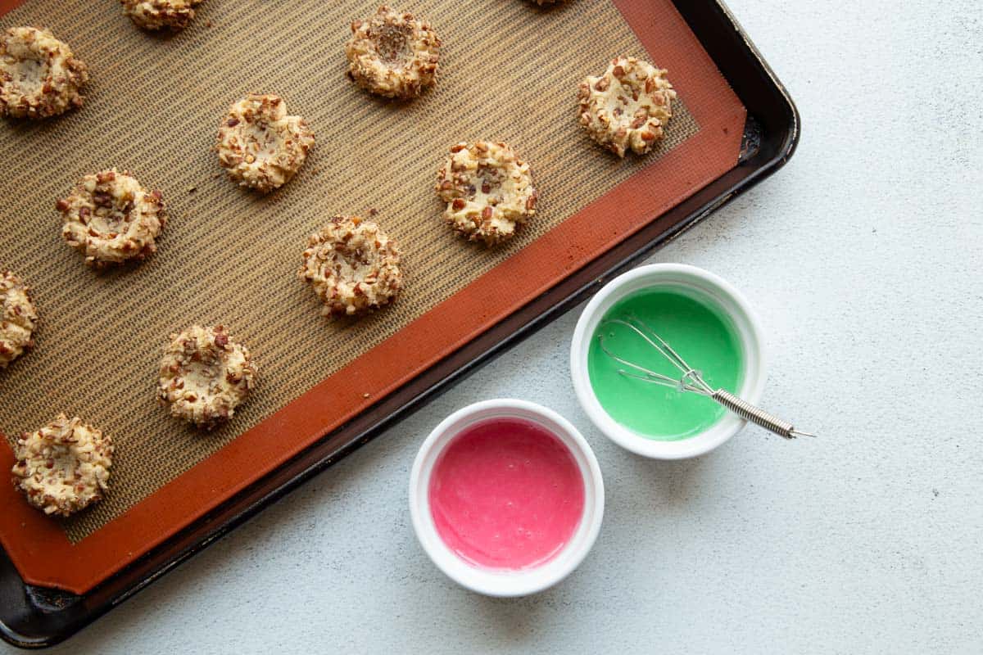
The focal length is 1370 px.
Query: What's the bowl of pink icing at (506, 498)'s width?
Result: 8.7 cm
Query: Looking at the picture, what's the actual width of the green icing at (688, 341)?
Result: 6.8 cm
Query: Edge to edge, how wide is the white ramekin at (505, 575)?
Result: 8.6 cm
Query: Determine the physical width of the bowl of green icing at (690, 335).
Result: 8.7 cm
